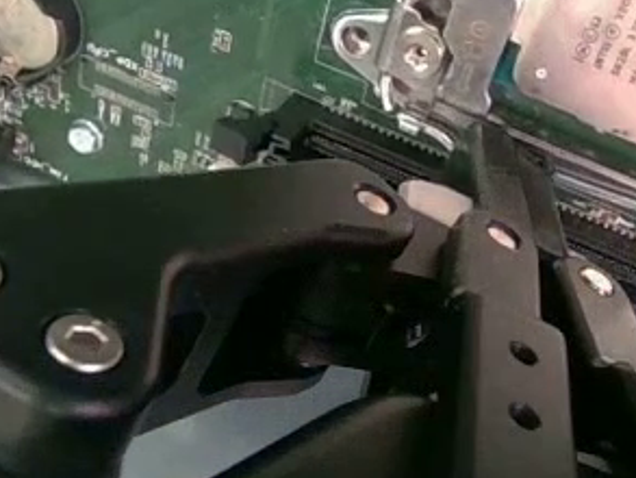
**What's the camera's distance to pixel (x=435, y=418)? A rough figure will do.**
About 3in from the camera.

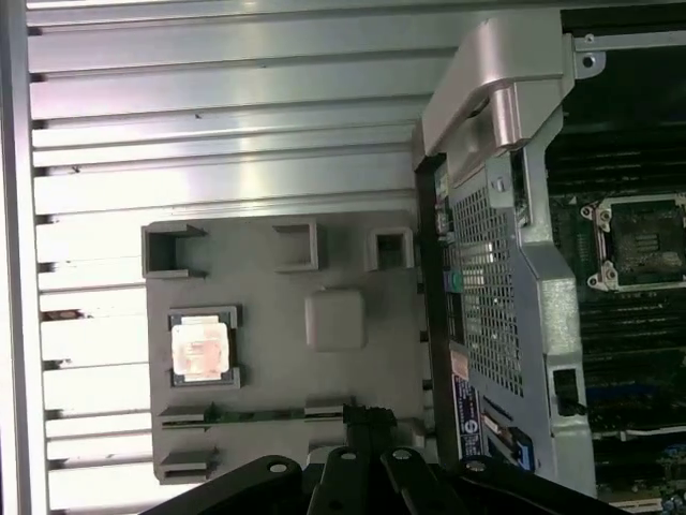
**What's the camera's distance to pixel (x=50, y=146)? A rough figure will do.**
About 14in from the camera.

